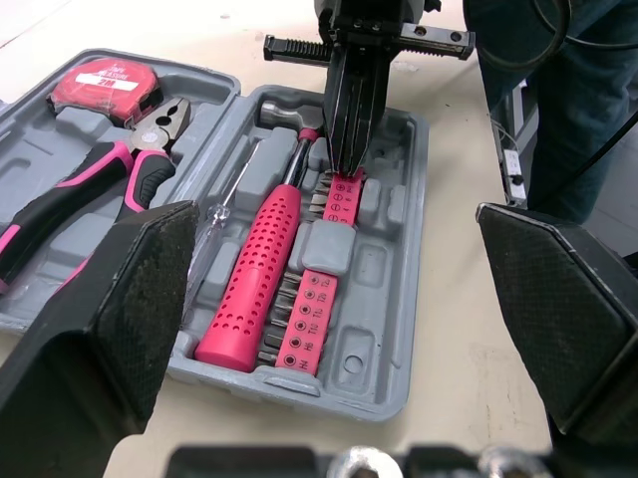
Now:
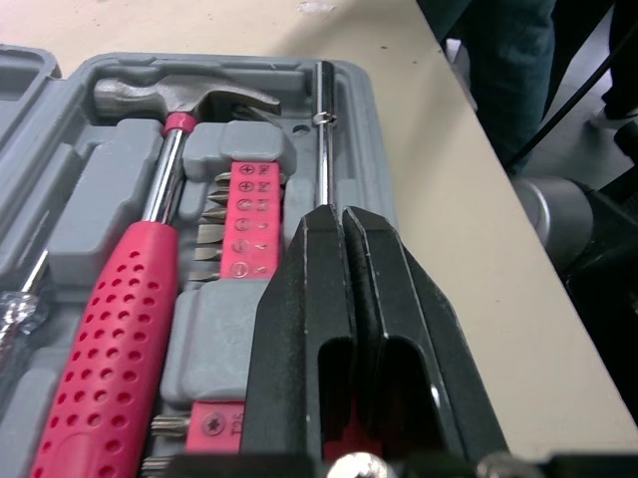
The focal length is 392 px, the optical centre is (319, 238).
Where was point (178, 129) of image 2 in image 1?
[307, 139]
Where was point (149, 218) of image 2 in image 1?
[287, 183]
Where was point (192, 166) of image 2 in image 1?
[312, 161]
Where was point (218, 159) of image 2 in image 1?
[328, 161]
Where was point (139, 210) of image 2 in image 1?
[282, 178]
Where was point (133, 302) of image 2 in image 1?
[280, 221]
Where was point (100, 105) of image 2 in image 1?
[263, 116]
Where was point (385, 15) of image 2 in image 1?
[455, 80]
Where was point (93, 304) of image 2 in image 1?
[261, 217]
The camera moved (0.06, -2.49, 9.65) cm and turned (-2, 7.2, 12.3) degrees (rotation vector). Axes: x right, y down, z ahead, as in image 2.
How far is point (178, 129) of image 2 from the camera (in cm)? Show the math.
Match in image 1: (307, 139)
Lens distortion: small
With the camera's turn undone = (307, 139) rotated by (2, -7.2, -12.3) degrees = (234, 133)
Parallax in x = 234 − 178 = 56 px
Pixels from centre = 234 − 319 = -85 px
Depth = (focal length × move right − pixels from centre × move ahead) ÷ parallax = (392 × 0.06 − (-85) × 9.65) ÷ 56 = (23.52 − (-820.25)) ÷ 56 = 843.77 ÷ 56 = 15.1 cm
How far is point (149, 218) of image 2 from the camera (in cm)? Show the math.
Match in image 1: (287, 183)
Lens distortion: small
With the camera's turn undone = (287, 183) rotated by (2, -7.2, -12.3) degrees = (224, 181)
Parallax in x = 224 − 149 = 75 px
Pixels from centre = 224 − 319 = -95 px
Depth = (focal length × move right − pixels from centre × move ahead) ÷ parallax = (392 × 0.06 − (-95) × 9.65) ÷ 75 = (23.52 − (-916.75)) ÷ 75 = 940.27 ÷ 75 = 12.5 cm
